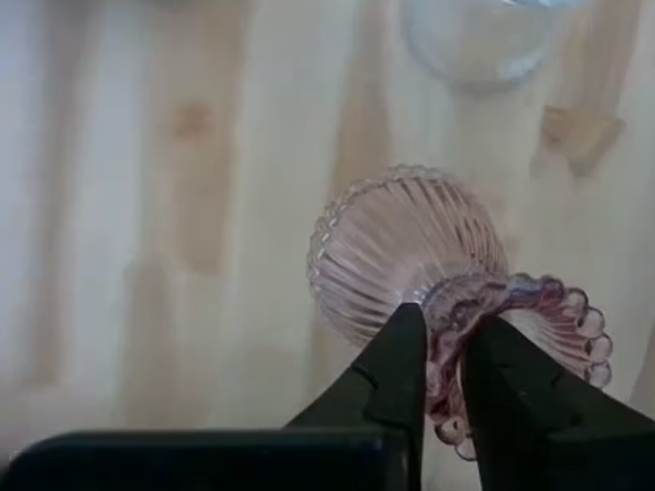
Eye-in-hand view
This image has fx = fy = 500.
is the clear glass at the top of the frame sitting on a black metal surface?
No, it's sitting on a light wood surface.
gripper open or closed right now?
It's partly closed, with the fingers pinching the rim of a pink glass piece.
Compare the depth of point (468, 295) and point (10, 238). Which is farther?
Point (10, 238) sits farther back.
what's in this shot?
A dark two-finger gripper is holding the scalloped rim of a pink ribbed glass piece over a pale wood surface, with a clear glass near the top edge.
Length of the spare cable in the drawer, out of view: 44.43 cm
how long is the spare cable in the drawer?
44.43 cm
